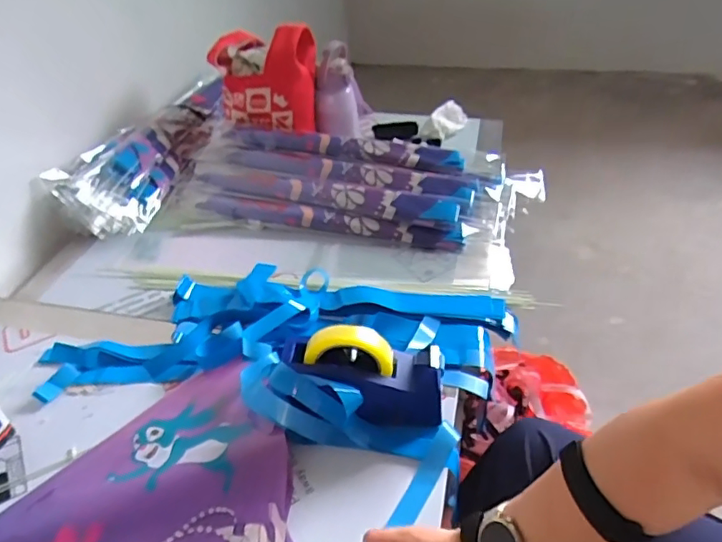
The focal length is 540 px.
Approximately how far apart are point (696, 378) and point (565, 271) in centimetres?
47.4

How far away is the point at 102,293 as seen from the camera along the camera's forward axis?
942 mm

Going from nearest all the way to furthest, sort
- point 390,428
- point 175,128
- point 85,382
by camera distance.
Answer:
1. point 390,428
2. point 85,382
3. point 175,128

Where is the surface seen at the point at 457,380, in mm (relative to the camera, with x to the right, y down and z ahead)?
(134, 152, 756)

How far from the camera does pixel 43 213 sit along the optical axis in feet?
3.374

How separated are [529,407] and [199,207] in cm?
79.5

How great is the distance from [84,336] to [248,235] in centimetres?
32.5

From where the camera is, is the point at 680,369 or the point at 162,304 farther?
the point at 680,369

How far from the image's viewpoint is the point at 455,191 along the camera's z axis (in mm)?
1023

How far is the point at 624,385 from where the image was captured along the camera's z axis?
140.3cm

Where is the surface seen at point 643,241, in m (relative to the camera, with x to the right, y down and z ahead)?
(0.879, -0.092, 1.664)

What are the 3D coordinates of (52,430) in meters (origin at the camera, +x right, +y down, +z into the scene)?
(-0.412, 0.213, 0.738)

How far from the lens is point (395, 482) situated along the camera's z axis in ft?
2.141

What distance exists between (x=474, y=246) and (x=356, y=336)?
417 mm

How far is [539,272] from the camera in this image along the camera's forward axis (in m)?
1.743

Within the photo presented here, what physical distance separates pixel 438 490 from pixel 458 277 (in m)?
0.370

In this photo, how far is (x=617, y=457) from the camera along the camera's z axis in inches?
14.91

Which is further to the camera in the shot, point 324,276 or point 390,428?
point 324,276

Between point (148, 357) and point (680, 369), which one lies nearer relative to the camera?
point (148, 357)

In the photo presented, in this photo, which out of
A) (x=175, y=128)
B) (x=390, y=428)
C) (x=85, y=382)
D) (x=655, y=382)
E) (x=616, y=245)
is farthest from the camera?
(x=616, y=245)

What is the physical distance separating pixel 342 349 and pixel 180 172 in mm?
694

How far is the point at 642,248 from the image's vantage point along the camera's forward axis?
1664 mm

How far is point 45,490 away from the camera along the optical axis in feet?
2.183
